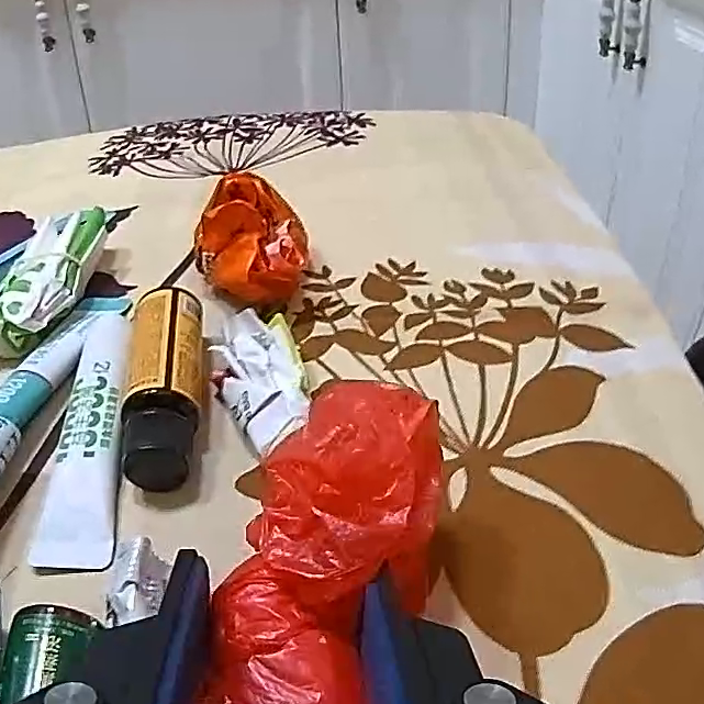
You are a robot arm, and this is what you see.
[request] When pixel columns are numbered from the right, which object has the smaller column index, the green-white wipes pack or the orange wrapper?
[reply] the orange wrapper
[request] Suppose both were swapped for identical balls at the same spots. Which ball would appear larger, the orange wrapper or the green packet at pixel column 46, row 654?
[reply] the green packet
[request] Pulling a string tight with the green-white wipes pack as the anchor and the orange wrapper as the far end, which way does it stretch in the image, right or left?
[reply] right
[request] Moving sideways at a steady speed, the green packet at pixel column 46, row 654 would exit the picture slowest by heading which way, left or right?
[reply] right
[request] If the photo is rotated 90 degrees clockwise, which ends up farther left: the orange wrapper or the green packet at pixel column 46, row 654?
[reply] the green packet
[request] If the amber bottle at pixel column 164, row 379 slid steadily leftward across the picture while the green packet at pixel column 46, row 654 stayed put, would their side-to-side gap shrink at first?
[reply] yes
